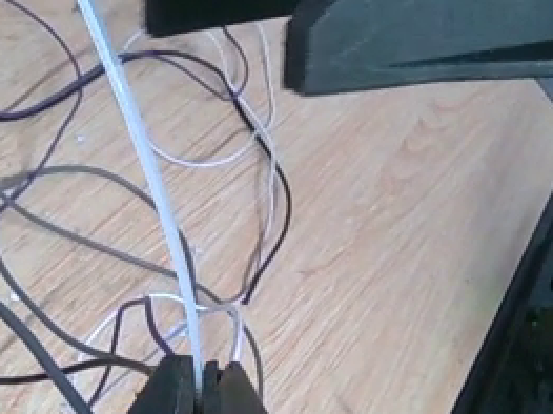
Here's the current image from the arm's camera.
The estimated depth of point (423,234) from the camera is 55.9 cm.
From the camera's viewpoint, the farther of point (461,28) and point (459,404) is point (459,404).
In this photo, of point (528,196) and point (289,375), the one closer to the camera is point (289,375).
